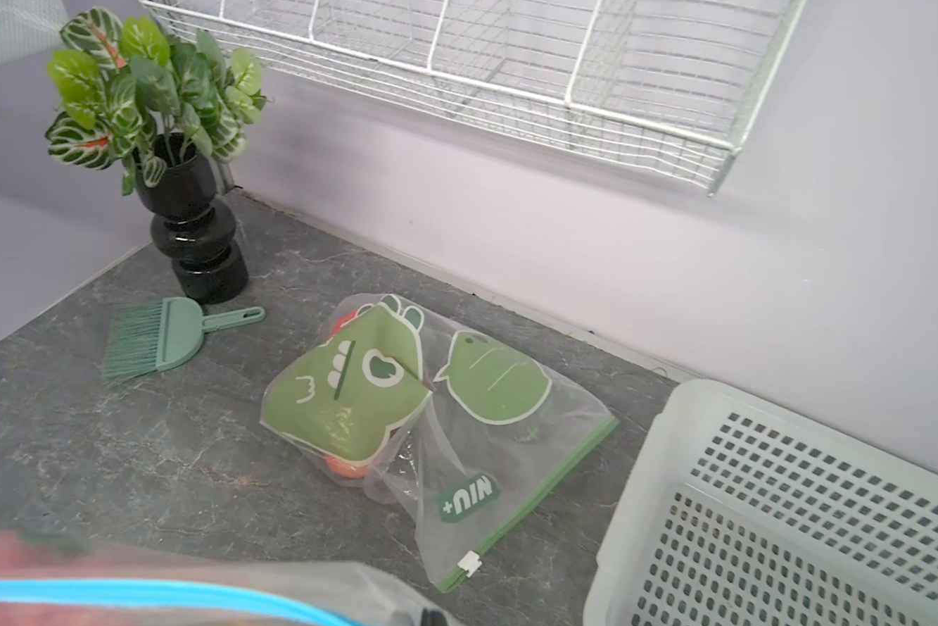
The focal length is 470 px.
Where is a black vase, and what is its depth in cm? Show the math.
Pixel: (193, 226)
Opposite edges: (157, 247), (232, 212)
Span in pixels = √((232 − 157)² + (247 − 212)²) = 83 px
Real span ≈ 10.2 cm
Distance = focal length × real span / span in pixels = 470 × 10.2 / 83 = 57.8 cm
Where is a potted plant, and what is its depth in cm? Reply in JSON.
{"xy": [161, 103], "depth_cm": 46.7}
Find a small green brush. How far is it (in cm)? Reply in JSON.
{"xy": [156, 335], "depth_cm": 61.0}
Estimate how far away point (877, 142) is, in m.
0.360
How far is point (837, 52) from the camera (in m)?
0.346
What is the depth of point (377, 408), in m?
0.448
